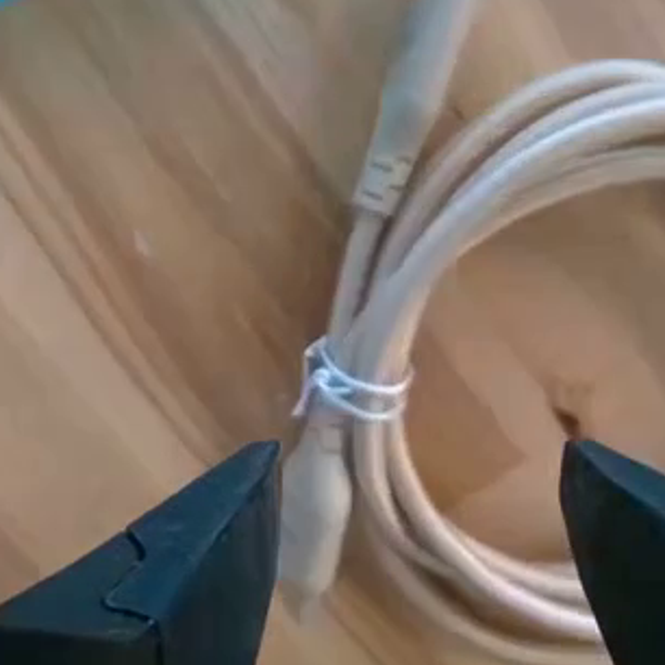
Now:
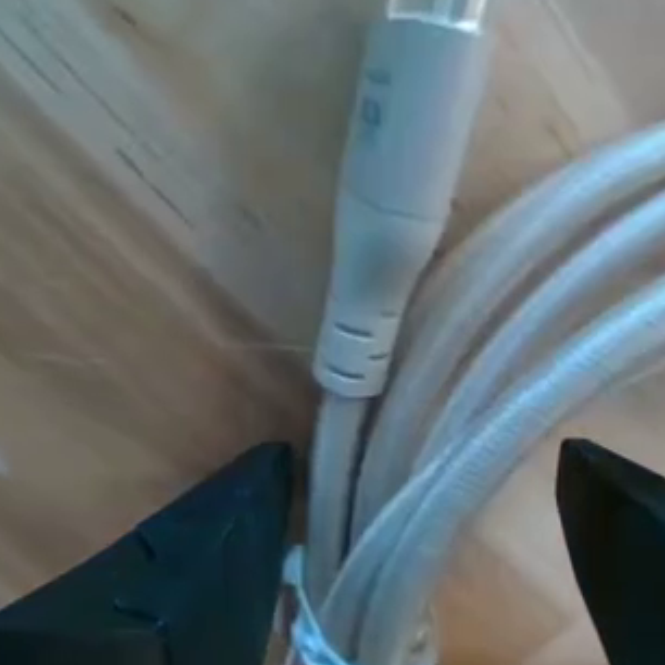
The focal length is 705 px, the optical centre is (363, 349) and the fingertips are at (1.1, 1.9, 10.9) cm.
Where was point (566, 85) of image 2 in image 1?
[534, 48]
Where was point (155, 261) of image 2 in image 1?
[271, 129]
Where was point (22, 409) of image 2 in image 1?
[169, 214]
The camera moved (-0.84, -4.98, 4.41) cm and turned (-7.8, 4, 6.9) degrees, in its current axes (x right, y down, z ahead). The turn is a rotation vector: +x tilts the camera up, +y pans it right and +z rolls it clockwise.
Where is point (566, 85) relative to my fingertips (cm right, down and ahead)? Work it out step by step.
Match in image 1: (534, 48)
Lens distortion: small
With the camera's turn undone = (534, 48) rotated by (7.8, -4, -6.9) degrees = (448, -85)
Parallax in y = -85 - 85 = -170 px
Pixels from centre = -85 - 349 = -434 px
Depth = (focal length · move down - pixels from centre · move ahead) / parallax = (705 · (-4.98) - (-434) · 4.41) / (-170) = (-3510.9 - (-1913.94)) / (-170) = -1596.96 / (-170) = 9.4 cm
Right of the camera = (x - centre x) · depth / focal length = (566 - 363) · 9.4 / 705 = 2.7 cm
Down from the camera = (y - centre y) · depth / focal length = (85 - 349) · 9.4 / 705 = -3.5 cm
From the fingertips = (right, down, depth) - fingertips = (2.7, -3.5, 9.4) - (1.1, 1.9, 10.9) = (1.6, -5.4, -1.5) cm
Would the fingertips close on that exact spot? no
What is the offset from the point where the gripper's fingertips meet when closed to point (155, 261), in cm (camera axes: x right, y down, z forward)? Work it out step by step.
Match in image 1: (271, 129)
Lens distortion: small
With the camera's turn undone = (271, 129) rotated by (7.8, -4, -6.9) degrees = (180, 32)
Parallax in y = 32 - 261 = -229 px
Pixels from centre = 32 - 349 = -317 px
Depth = (focal length · move down - pixels from centre · move ahead) / parallax = (705 · (-4.98) - (-317) · 4.41) / (-229) = (-3510.9 - (-1397.97)) / (-229) = -2112.93 / (-229) = 9.2 cm
Right of the camera = (x - centre x) · depth / focal length = (155 - 363) · 9.2 / 705 = -2.7 cm
Down from the camera = (y - centre y) · depth / focal length = (261 - 349) · 9.2 / 705 = -1.1 cm
From the fingertips = (right, down, depth) - fingertips = (-2.7, -1.1, 9.2) - (1.1, 1.9, 10.9) = (-3.8, -3.0, -1.7) cm
Would the fingertips close on that exact spot? no
